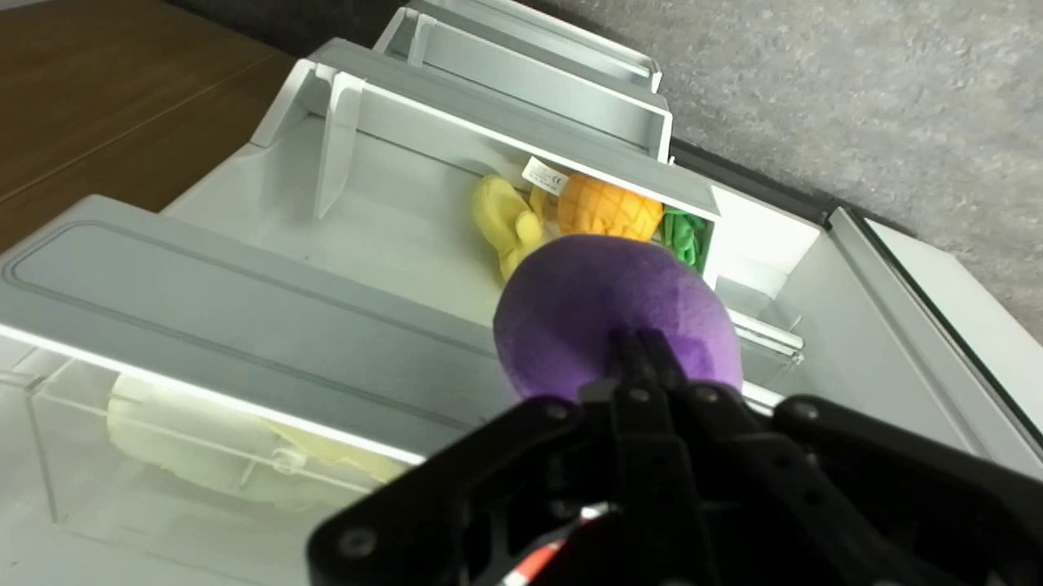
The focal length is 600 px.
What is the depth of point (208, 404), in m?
0.30
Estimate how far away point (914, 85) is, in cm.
128.7
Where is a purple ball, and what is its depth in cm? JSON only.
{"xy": [599, 283], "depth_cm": 17.4}
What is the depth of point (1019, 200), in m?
1.39
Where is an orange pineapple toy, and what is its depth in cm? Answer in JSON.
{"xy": [606, 210], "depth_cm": 54.2}
